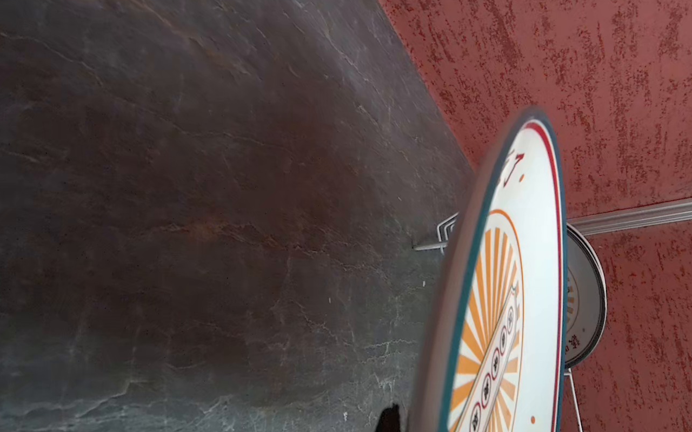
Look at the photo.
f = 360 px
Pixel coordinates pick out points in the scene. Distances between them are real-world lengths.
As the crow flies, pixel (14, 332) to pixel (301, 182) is 167 mm.
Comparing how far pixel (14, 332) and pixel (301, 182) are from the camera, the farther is pixel (301, 182).
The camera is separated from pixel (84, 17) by 187 mm.
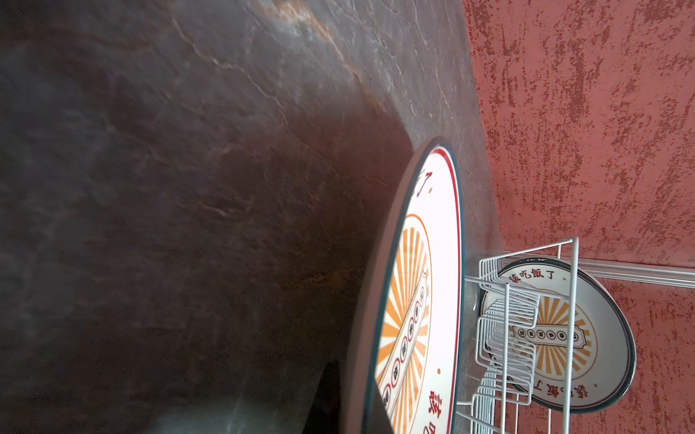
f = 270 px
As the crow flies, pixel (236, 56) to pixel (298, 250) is 70 mm.
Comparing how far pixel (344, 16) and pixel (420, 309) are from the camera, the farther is pixel (420, 309).
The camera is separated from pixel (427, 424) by 181 mm.
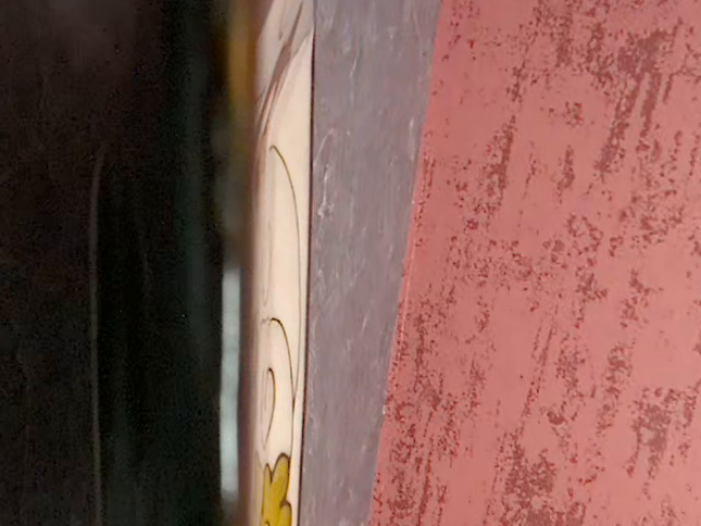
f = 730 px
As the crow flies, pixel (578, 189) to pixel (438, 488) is 234 mm.
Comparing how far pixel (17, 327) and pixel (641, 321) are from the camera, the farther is pixel (641, 321).
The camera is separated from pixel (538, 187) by 536 mm.
